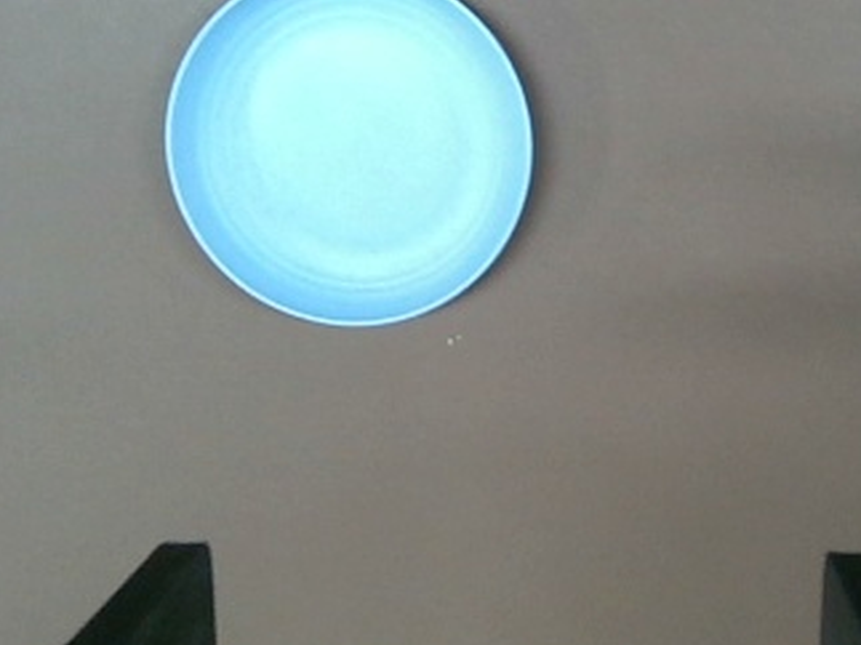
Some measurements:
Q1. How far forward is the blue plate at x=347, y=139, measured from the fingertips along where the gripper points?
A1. 41.7 cm.

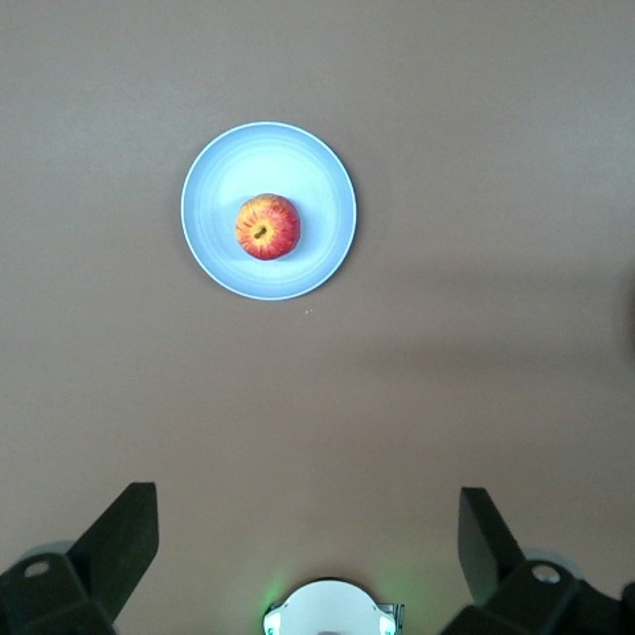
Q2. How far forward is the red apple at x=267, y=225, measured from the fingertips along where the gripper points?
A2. 39.6 cm.

